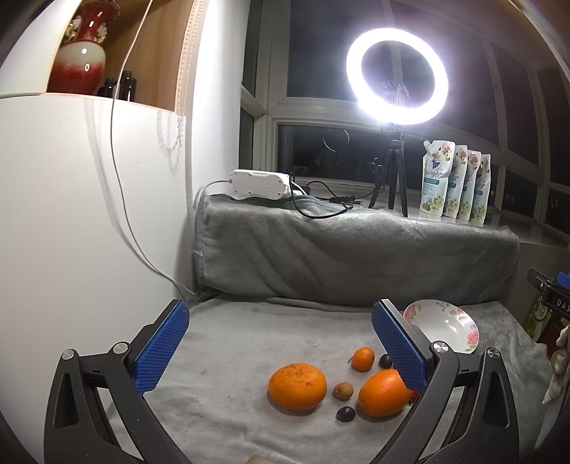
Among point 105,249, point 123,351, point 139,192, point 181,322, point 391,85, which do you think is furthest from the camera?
point 391,85

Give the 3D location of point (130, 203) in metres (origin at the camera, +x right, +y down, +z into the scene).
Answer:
(-0.219, -0.049, 0.261)

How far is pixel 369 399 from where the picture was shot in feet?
0.63

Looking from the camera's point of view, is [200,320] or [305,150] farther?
[305,150]

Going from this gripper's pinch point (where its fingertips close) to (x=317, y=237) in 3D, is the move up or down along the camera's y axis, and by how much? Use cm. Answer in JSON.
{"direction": "up", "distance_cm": 3.3}

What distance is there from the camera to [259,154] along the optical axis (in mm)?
1062

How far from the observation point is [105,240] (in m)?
0.22

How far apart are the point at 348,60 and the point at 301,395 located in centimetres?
62.0

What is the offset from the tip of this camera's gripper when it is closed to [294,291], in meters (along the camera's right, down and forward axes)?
(0.029, 0.078, 0.310)

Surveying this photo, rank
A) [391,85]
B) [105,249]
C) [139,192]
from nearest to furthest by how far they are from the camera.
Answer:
[105,249] → [139,192] → [391,85]

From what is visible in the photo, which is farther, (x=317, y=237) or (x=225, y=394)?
(x=317, y=237)

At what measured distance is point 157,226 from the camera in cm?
33.4

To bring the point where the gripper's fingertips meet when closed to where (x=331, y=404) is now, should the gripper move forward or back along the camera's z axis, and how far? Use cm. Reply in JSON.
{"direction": "forward", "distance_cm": 9.5}

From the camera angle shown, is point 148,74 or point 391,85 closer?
point 148,74

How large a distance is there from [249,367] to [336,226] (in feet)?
0.91

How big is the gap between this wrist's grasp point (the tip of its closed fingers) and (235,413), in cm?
21.1

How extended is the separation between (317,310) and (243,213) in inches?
9.71

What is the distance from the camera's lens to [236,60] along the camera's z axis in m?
0.51

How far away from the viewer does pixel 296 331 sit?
1.220 feet

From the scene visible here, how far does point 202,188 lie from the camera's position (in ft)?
1.51

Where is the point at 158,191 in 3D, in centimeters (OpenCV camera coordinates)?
(-20.9, -7.7, 32.6)

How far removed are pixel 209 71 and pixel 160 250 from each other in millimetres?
415

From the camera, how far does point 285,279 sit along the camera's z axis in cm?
43.2

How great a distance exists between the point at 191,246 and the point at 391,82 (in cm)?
62.0

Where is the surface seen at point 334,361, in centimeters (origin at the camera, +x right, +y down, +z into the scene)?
(8.6, 19.8, 30.3)

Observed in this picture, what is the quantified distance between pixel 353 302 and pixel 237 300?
0.805ft

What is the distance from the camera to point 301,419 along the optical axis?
20.4cm
